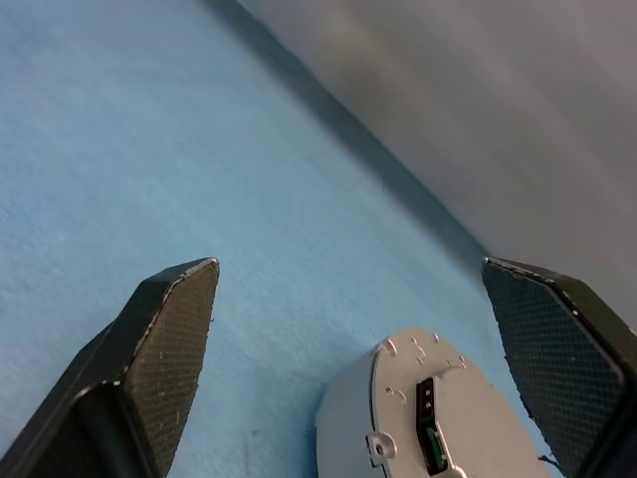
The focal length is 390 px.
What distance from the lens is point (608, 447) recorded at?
2.40 inches

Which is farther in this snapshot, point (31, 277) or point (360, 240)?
point (360, 240)

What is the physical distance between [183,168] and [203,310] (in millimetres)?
131

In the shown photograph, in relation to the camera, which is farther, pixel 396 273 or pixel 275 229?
pixel 396 273

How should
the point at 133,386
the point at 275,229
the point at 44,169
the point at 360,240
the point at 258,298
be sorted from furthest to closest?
the point at 360,240
the point at 275,229
the point at 258,298
the point at 44,169
the point at 133,386

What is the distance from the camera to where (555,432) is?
0.072 meters

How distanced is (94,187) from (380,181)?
0.920 feet

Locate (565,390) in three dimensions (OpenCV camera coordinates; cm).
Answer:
(4.4, 2.6, 6.9)

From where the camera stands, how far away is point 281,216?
0.234 metres

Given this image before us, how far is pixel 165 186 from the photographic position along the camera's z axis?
0.185 meters

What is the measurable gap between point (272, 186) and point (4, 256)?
0.151 metres

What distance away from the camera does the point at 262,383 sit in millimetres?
153

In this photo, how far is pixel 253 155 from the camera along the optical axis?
0.260 metres

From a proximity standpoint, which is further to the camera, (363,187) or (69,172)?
(363,187)

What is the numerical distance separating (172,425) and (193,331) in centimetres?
2.0

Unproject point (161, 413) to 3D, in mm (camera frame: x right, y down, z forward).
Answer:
(-28, 30, 68)

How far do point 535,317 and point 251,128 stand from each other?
0.802ft

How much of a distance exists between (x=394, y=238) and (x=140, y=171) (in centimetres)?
21.1

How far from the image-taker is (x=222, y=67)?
1.048 ft

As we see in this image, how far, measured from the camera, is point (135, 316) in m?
0.068

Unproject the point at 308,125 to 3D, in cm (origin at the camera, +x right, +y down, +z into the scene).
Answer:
(-1.0, -10.7, 36.1)

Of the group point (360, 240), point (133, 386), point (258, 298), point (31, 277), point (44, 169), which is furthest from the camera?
point (360, 240)

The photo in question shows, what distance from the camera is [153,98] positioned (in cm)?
22.5
